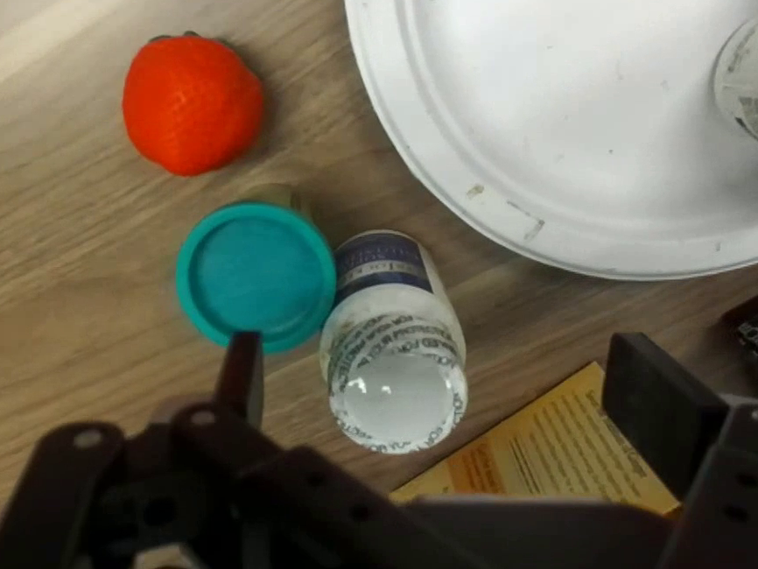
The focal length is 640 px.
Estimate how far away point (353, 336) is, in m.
0.188
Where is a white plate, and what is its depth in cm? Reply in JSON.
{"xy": [567, 104], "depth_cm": 23.0}
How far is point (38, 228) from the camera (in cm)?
25.7
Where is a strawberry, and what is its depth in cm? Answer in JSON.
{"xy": [193, 104], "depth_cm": 19.5}
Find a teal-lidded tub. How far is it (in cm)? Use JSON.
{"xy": [256, 275], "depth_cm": 20.6}
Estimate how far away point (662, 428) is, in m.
0.134
